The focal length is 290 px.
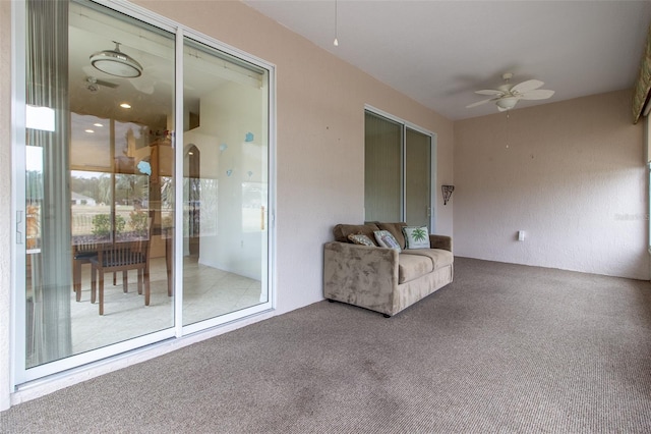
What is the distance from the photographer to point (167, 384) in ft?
6.05

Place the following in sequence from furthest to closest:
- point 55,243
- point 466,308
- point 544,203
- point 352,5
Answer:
1. point 544,203
2. point 466,308
3. point 352,5
4. point 55,243

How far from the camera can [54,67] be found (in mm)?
1881

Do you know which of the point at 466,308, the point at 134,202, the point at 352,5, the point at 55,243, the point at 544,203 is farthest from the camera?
the point at 544,203

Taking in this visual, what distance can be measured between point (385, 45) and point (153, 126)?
2641 millimetres

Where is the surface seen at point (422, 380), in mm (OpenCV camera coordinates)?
(623, 1047, 1890)

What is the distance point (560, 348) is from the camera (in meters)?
2.33

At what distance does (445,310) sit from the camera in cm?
319

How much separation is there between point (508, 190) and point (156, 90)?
235 inches

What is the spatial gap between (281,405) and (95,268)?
1.70 m

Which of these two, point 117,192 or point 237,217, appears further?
point 237,217

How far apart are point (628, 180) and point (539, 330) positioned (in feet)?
12.2

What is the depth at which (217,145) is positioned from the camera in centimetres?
342

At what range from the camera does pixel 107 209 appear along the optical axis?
2.16 metres

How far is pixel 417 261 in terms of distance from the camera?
129 inches

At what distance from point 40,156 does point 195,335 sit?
1.63 meters

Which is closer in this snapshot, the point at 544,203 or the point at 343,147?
the point at 343,147

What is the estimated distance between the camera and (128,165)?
2.28 m

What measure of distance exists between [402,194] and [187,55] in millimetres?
3802

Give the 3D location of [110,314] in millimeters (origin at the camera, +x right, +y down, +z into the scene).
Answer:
(-1715, 774, 2350)

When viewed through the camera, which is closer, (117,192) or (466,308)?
(117,192)

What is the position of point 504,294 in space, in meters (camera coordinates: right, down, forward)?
(2.26, 0.98, 3.73)

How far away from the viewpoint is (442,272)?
3820 mm
